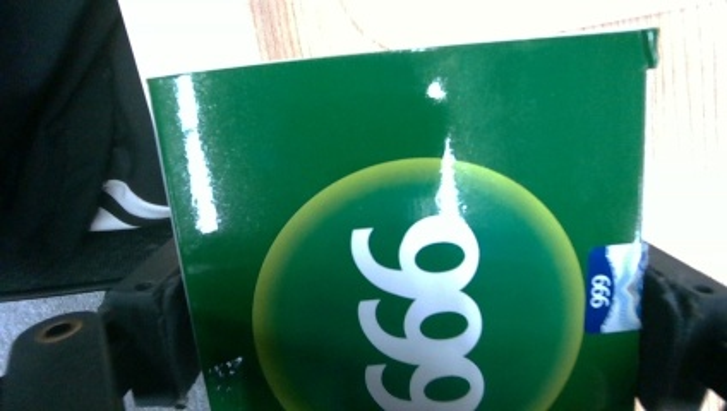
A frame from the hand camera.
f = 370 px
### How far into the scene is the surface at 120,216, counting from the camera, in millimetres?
265

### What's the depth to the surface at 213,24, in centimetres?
12.9

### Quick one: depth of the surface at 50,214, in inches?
9.5

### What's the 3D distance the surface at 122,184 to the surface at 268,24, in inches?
7.2

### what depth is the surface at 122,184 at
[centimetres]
24.9

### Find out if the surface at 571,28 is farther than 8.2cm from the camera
yep

